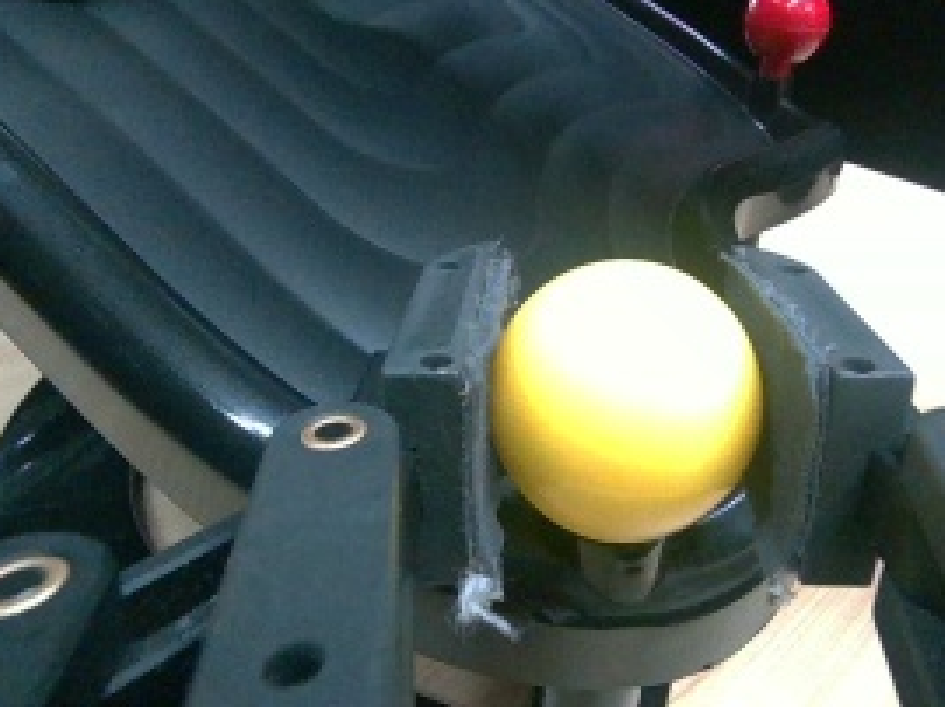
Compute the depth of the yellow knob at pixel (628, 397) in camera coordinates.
Approximately 8.0 centimeters
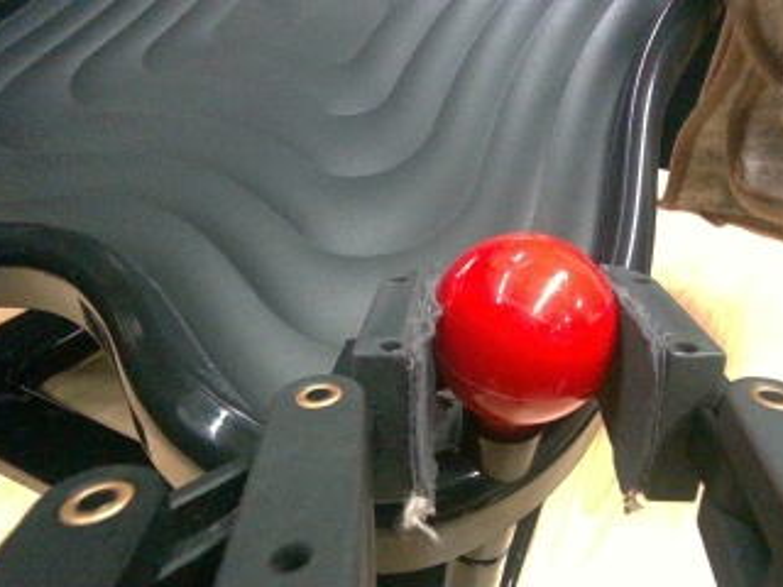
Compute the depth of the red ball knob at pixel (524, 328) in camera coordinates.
Approximately 8.5 centimeters
